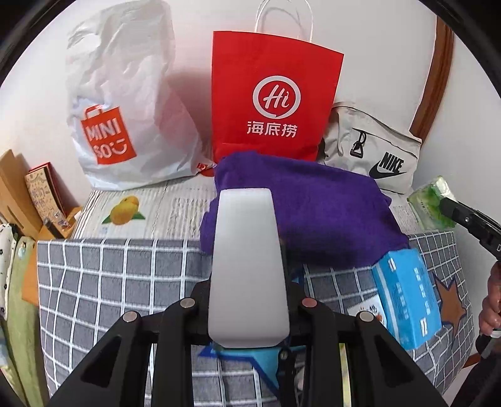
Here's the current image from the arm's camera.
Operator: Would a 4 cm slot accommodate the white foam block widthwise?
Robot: Yes
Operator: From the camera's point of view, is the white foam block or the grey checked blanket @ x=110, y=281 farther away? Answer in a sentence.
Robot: From the camera's viewpoint, the farther of the grey checked blanket and the white foam block is the grey checked blanket.
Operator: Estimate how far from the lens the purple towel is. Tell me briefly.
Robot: The purple towel sits 32.5 cm from the camera.
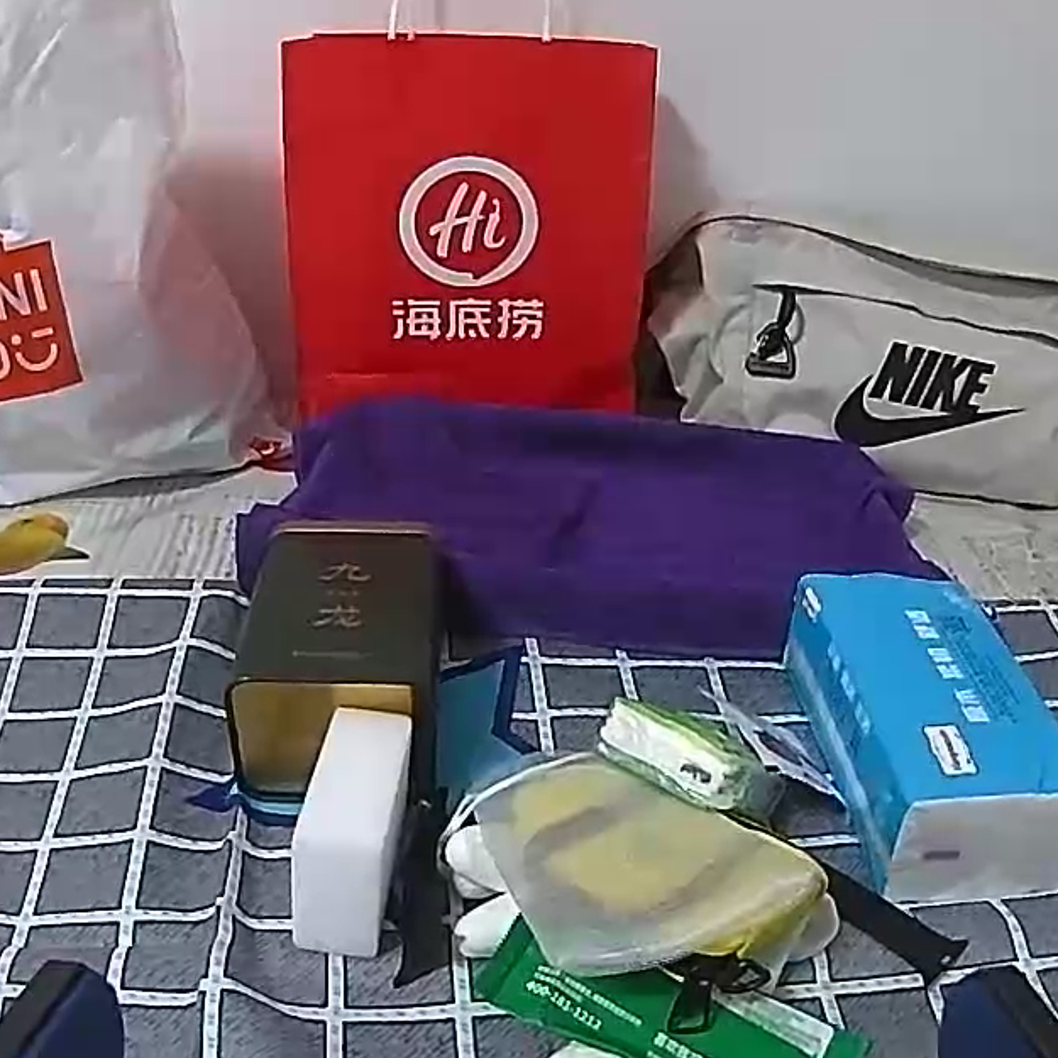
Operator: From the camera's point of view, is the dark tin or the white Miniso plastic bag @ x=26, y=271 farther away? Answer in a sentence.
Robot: From the camera's viewpoint, the farther of the white Miniso plastic bag @ x=26, y=271 and the dark tin is the white Miniso plastic bag.
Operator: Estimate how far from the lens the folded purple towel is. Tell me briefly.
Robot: The folded purple towel sits 61.6 cm from the camera.
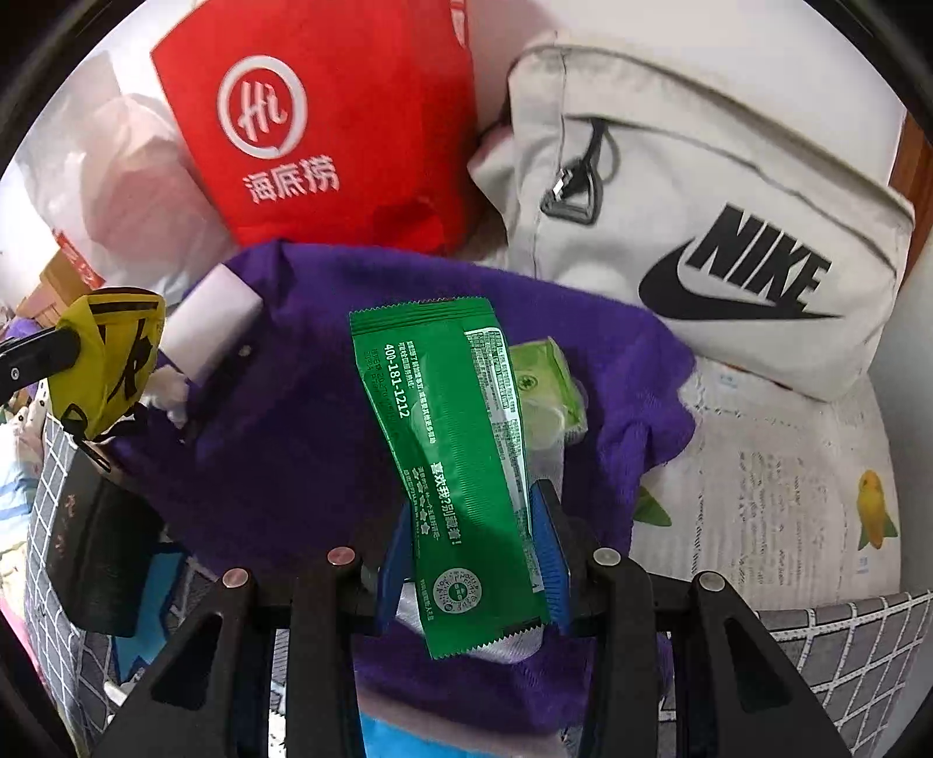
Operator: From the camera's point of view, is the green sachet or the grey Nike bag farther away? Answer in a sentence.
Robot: From the camera's viewpoint, the farther of the grey Nike bag and the green sachet is the grey Nike bag.
